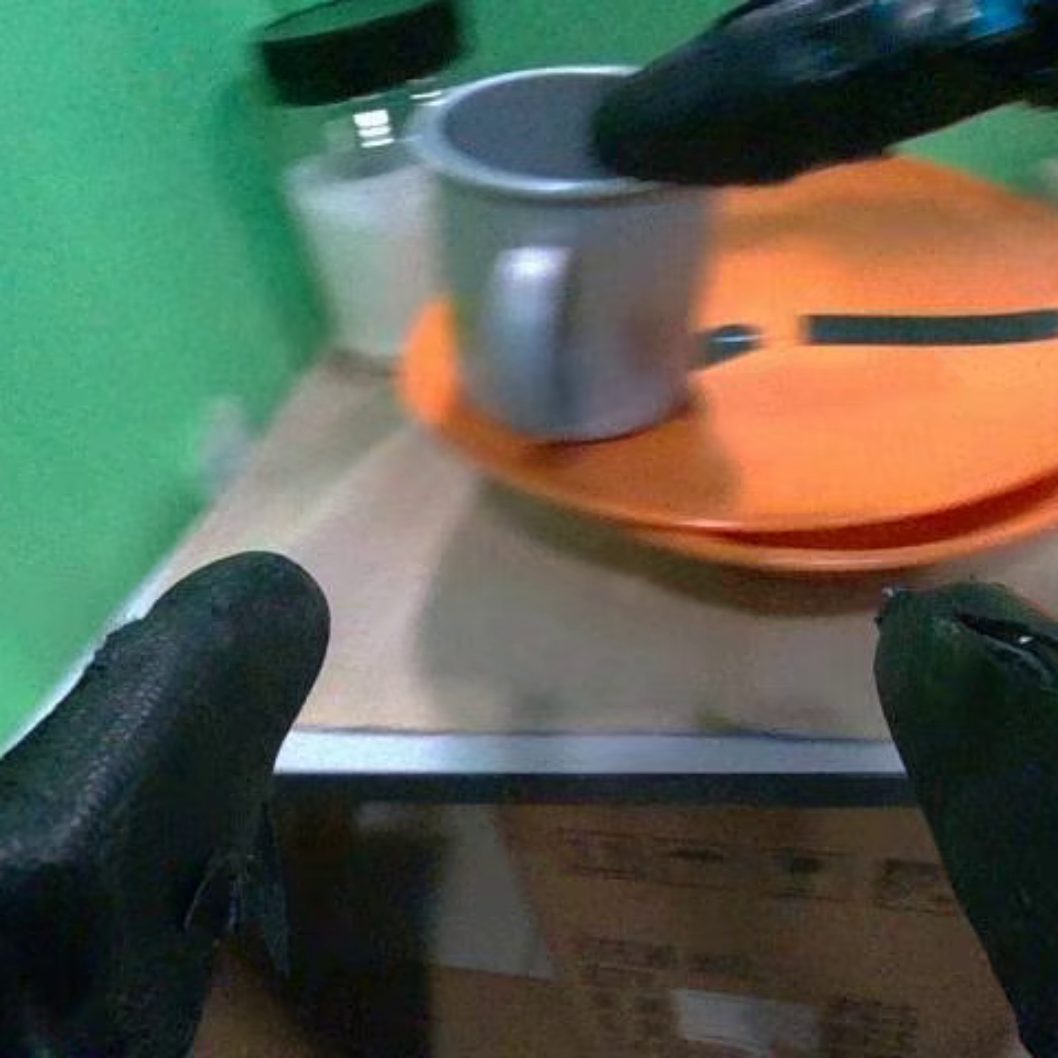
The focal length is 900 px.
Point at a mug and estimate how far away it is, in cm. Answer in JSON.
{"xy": [571, 263], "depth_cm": 20.7}
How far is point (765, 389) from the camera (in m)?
0.272
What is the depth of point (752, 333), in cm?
29.3
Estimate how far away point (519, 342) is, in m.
0.212
